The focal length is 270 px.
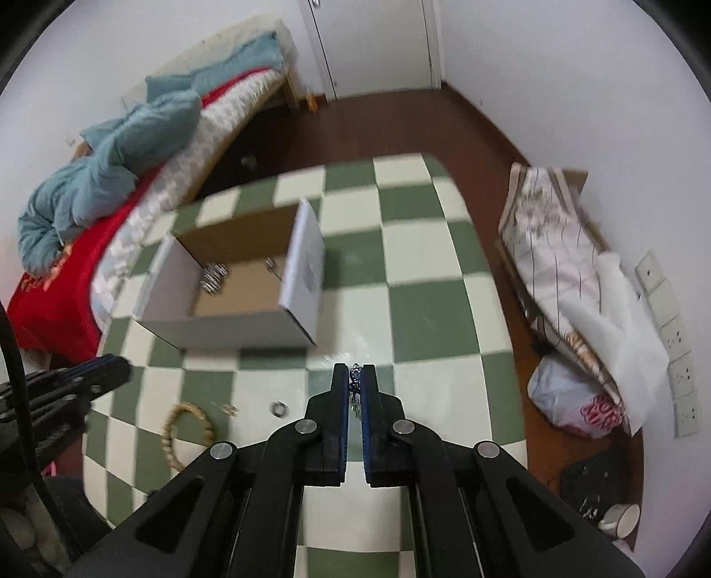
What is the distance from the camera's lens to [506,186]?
94.8 centimetres

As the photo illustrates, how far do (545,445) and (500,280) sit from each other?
48.8cm

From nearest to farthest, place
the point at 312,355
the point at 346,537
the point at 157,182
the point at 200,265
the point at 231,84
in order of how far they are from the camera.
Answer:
the point at 346,537, the point at 312,355, the point at 200,265, the point at 157,182, the point at 231,84

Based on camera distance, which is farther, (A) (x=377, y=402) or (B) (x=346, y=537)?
(B) (x=346, y=537)

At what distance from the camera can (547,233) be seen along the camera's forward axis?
518 mm

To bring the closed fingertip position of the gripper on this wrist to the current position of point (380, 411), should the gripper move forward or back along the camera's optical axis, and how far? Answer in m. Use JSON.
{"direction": "back", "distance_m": 0.047}

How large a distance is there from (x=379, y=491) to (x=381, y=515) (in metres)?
0.02

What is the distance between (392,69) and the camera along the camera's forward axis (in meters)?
1.53

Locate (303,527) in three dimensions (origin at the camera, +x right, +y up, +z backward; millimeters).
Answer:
(-41, -182, -163)

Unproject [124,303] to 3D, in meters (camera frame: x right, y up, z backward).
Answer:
(-0.383, -0.003, -0.339)

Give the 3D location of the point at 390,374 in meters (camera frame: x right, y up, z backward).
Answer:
(0.030, -0.059, -0.220)

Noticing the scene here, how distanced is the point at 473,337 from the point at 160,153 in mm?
824

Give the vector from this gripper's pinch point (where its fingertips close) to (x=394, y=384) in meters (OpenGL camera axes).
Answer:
(0.032, -0.031, -0.086)

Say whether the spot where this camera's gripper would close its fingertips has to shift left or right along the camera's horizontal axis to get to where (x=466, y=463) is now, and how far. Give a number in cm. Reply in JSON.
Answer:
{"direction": "right", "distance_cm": 2.9}

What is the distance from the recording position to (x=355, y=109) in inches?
61.79

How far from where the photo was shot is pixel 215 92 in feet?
3.38

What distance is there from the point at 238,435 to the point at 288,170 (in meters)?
1.32

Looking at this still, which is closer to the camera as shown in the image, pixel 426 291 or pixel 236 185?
pixel 426 291

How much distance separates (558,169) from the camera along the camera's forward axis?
1.588ft

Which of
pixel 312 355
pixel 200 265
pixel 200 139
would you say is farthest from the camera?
pixel 200 139

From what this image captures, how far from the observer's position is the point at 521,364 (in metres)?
0.60

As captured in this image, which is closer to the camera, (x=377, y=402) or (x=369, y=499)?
(x=377, y=402)

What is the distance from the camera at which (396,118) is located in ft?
4.57

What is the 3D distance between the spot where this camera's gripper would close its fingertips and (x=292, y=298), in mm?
88

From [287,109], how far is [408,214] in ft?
7.25

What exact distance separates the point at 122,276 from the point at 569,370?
960 millimetres

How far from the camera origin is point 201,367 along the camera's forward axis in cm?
25.4
